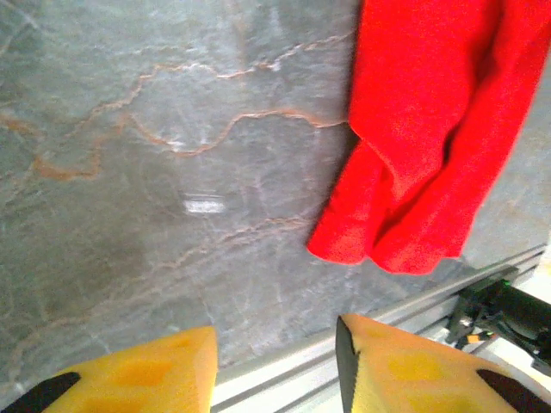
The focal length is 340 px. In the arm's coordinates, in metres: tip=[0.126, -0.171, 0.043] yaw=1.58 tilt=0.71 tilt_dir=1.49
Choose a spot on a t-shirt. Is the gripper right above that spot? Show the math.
T-shirt: pixel (422, 129)
Where the gripper would land: (207, 268)
Gap right in the image ≈ 0.095 m
Gap up in the image ≈ 0.034 m
Image right, in the arm's axes = (cos(yaw), sin(yaw)) = (cos(1.58), sin(1.58)) = (-0.009, 1.000)
Image up, in the arm's axes = (-sin(yaw), cos(yaw)) = (-1.000, -0.009)
Move = gap right × image right + gap up × image up = 0.095 × (-0.009, 1.000) + 0.034 × (-1.000, -0.009) = (-0.035, 0.095) m
New position = tip + move = (0.126, -0.171) + (-0.035, 0.095) = (0.091, -0.076) m
Distance to move = √((-0.035)² + 0.095²) = 0.101 m
Lined up (within 0.02 m)? 0.101 ≥ 0.02, so no
